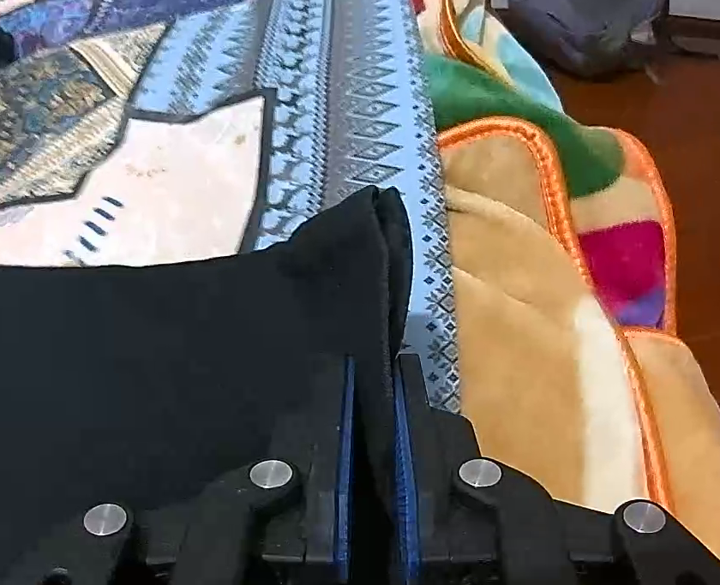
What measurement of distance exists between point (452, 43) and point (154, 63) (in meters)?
0.219

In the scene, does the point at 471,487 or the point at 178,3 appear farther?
the point at 178,3

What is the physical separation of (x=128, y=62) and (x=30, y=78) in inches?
3.74

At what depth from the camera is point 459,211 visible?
0.267 metres

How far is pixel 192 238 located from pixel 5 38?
1.525 ft

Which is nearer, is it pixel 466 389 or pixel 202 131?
pixel 466 389

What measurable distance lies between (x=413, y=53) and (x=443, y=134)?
79 millimetres

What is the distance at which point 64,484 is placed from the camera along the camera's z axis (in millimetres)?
146

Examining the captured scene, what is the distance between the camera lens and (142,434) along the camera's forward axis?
0.519ft

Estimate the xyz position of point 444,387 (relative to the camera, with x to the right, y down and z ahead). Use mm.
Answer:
(34, 39, 212)

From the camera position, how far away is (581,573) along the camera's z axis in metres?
0.066

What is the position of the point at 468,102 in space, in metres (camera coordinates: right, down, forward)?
(0.065, -0.113, 0.296)

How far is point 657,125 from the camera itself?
1131mm

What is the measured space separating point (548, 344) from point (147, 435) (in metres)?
0.167

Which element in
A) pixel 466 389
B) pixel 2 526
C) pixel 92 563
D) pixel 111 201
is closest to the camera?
pixel 92 563

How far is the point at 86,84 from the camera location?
33.7 centimetres

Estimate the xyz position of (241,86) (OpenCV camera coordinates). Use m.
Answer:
(-0.080, -0.137, 0.329)

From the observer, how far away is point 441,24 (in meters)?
0.334

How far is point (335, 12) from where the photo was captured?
361 millimetres

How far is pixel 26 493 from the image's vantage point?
0.142 meters

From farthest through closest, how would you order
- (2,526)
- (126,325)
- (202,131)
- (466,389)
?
1. (202,131)
2. (466,389)
3. (126,325)
4. (2,526)

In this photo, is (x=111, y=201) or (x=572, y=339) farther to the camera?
(x=111, y=201)

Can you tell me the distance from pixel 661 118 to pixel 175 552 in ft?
4.689
